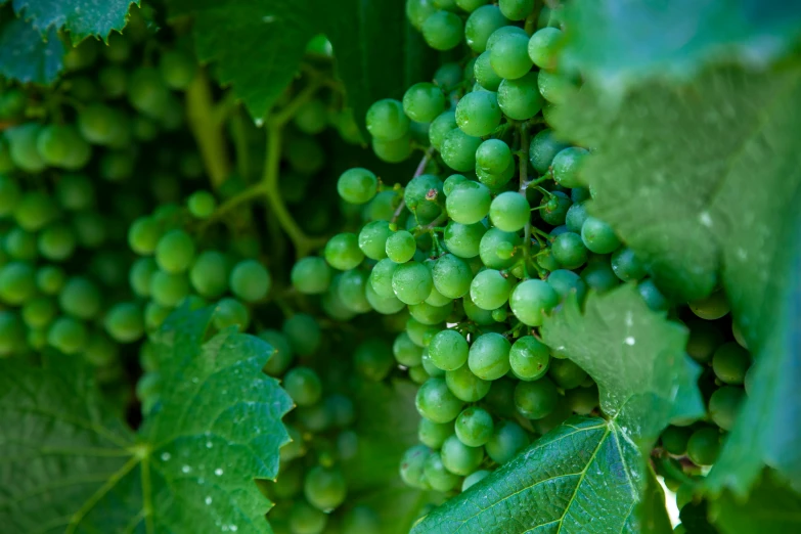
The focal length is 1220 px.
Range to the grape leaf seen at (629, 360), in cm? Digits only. 27.7
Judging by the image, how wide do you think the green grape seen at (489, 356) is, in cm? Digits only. 1.2
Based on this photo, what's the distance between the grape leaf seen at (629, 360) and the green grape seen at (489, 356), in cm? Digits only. 3.6
